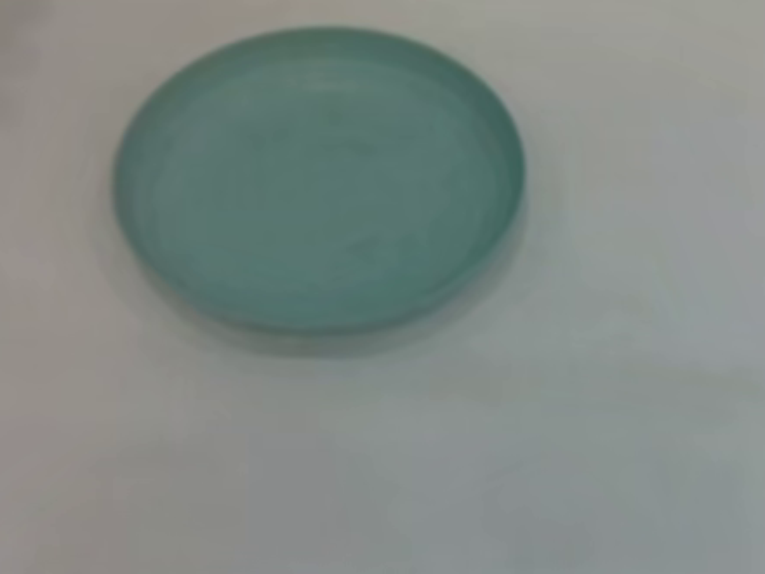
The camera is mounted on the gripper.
- width of the green plate?
1: 39.9 cm
2: 20.8 cm
- 2
- How far from the camera would you say the green plate is?
1: 37.4 cm
2: 16.6 cm
3: 24.9 cm
4: 56.1 cm
- 4
